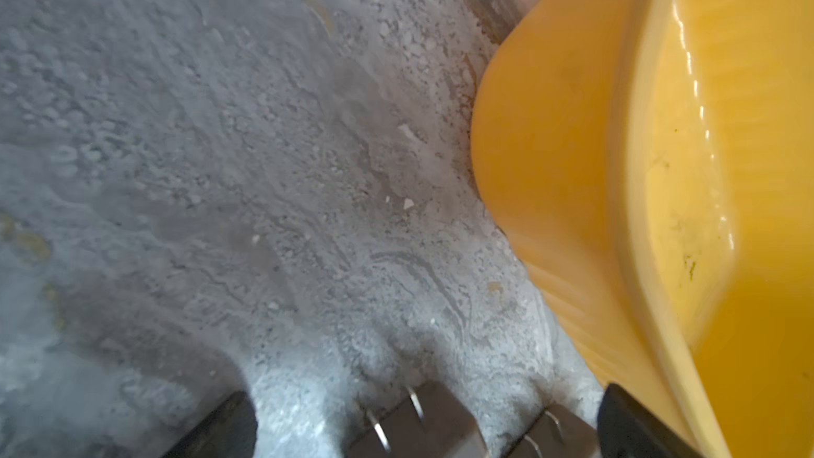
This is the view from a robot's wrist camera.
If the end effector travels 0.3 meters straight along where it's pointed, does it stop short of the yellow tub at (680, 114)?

no

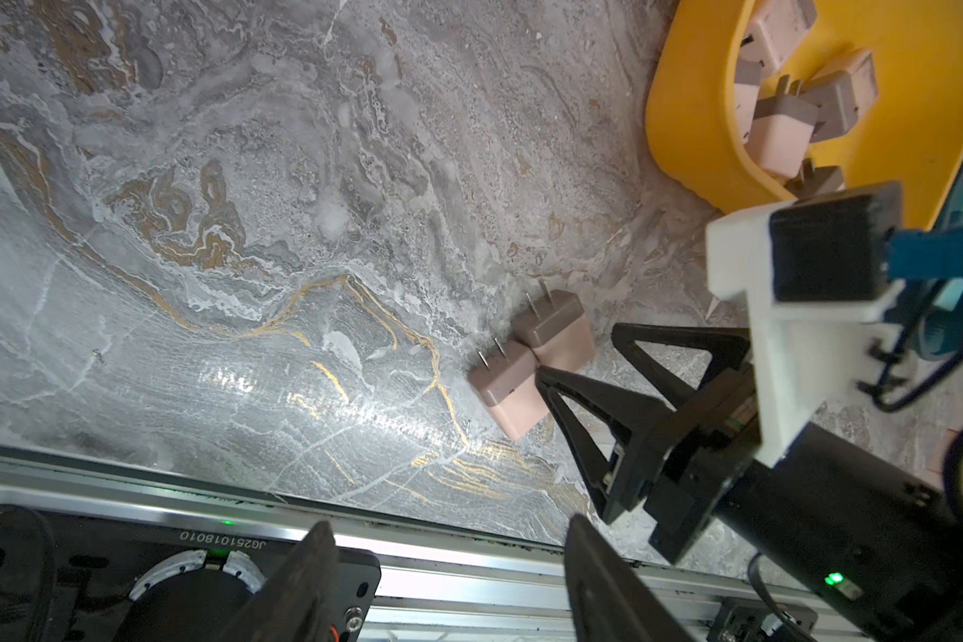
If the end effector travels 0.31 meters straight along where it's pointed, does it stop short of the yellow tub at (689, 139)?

no

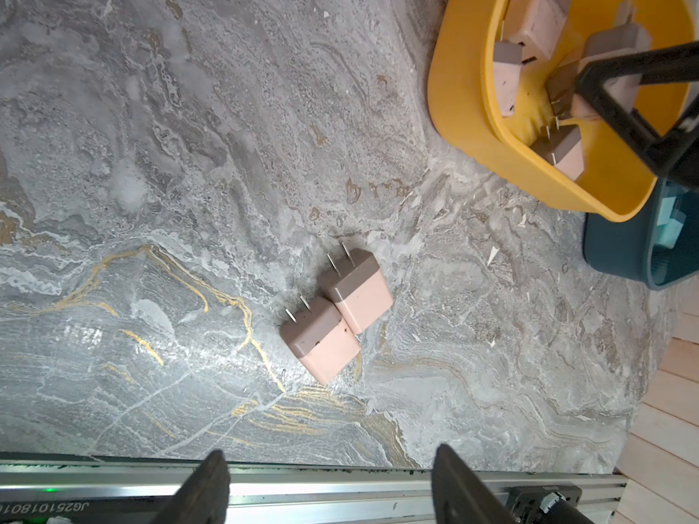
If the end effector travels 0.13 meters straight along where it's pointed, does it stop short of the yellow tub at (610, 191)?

yes

